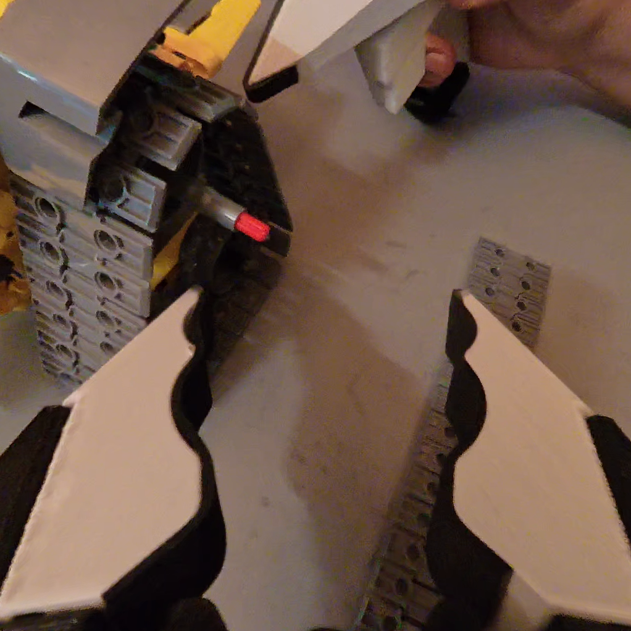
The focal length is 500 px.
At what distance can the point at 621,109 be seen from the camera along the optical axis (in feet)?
1.049

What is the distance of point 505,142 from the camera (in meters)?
0.288

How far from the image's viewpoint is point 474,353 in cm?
10.5

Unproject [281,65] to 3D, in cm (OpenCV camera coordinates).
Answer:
(-0.9, -6.9, 14.5)

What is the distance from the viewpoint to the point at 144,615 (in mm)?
63

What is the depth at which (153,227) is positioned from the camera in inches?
4.34

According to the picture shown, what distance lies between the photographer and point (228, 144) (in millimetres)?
141

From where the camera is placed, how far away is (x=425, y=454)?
19.6cm

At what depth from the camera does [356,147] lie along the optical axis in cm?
26.6

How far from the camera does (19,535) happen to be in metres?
0.069
